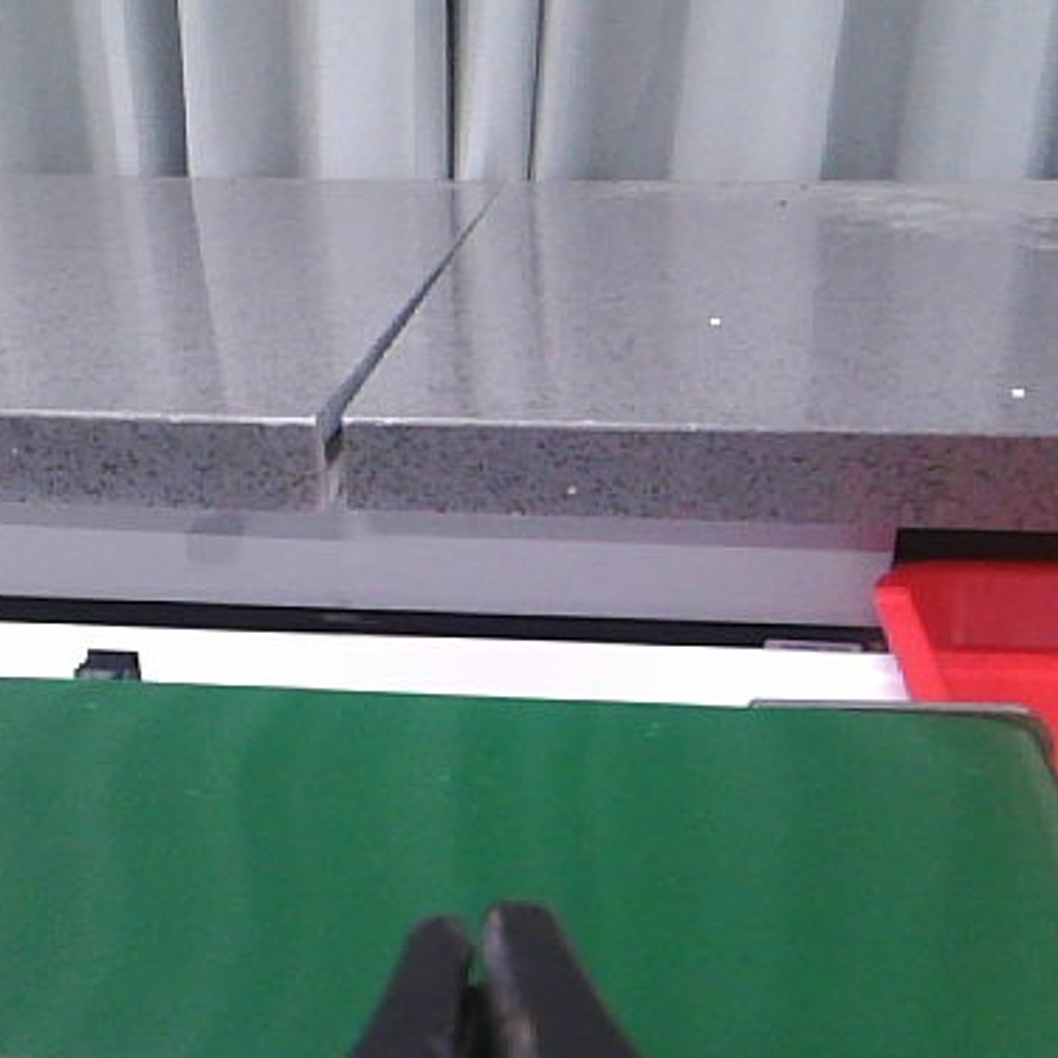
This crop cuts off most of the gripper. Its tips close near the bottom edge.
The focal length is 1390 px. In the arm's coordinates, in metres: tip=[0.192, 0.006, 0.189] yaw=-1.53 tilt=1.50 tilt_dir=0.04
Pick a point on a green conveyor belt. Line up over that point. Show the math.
Green conveyor belt: pixel (830, 912)
Where the gripper would land: below the image
Error right in the image ≈ 0.070 m
Error up in the image ≈ 0.157 m
Image right, in the arm's axes = (cos(yaw), sin(yaw)) = (cos(-1.53), sin(-1.53)) = (0.041, -0.999)
Image up, in the arm's axes = (-sin(yaw), cos(yaw)) = (0.999, 0.041)
Move = error right · image right + error up · image up = 0.070 · (0.041, -0.999) + 0.157 · (0.999, 0.041) = (0.160, -0.063) m
Target = tip + move = (0.192, 0.006) + (0.160, -0.063) = (0.352, -0.057) m
Distance to move = √(0.160² + (-0.063)²) = 0.172 m
Lined up to begin with (within 0.02 m)? 0.172 ≥ 0.02, so no
